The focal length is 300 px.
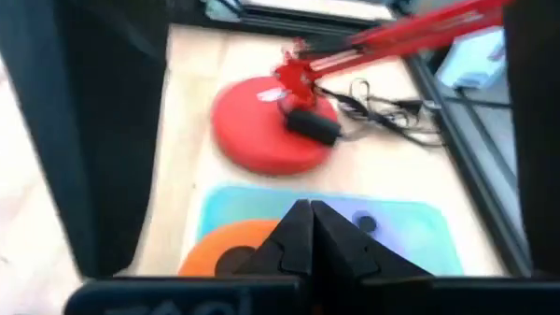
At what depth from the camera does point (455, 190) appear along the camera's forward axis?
303 millimetres

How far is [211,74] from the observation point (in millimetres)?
339

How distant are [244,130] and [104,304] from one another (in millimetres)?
238

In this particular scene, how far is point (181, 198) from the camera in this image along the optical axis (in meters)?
0.253

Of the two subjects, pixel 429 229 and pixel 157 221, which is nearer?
pixel 157 221

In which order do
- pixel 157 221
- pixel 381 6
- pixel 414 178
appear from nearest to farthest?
1. pixel 157 221
2. pixel 414 178
3. pixel 381 6

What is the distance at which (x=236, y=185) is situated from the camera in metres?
0.267

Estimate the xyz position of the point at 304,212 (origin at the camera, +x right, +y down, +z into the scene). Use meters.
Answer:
(0.008, 0.017, 0.094)

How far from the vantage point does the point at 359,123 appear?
33.2 cm

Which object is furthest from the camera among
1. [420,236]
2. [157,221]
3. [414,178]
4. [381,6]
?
[381,6]

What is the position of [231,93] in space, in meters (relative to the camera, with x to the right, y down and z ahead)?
(-0.046, -0.062, 0.296)

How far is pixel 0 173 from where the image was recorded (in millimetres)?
243

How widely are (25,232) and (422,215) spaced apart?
325mm

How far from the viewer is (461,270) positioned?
0.257 meters

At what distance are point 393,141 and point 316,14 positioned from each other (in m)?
0.221

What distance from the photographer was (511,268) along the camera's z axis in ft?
0.851

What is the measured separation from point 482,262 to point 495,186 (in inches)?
3.08

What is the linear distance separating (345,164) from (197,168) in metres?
0.141

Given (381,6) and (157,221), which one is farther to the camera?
(381,6)

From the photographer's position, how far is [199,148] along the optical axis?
0.931ft

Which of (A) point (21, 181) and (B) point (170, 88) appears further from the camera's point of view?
(B) point (170, 88)

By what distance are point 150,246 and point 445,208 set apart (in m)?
0.264

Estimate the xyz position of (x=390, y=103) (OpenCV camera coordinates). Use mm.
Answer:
(129, -63, 356)
